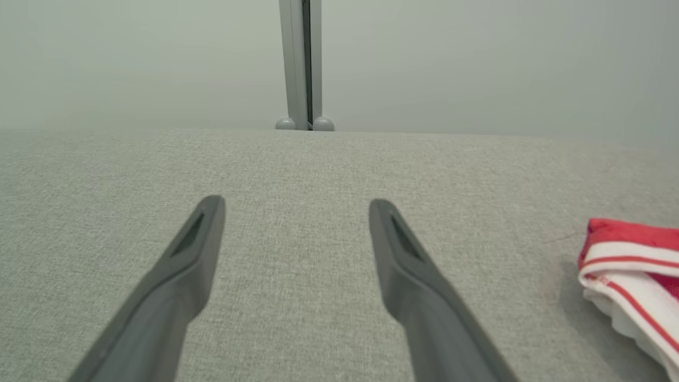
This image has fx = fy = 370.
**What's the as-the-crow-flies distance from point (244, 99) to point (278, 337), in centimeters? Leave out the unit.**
55.9

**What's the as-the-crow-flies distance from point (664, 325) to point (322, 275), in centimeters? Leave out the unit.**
15.7

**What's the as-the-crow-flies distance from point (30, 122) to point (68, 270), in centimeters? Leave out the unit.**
73.9

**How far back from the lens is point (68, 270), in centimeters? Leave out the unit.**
21.4

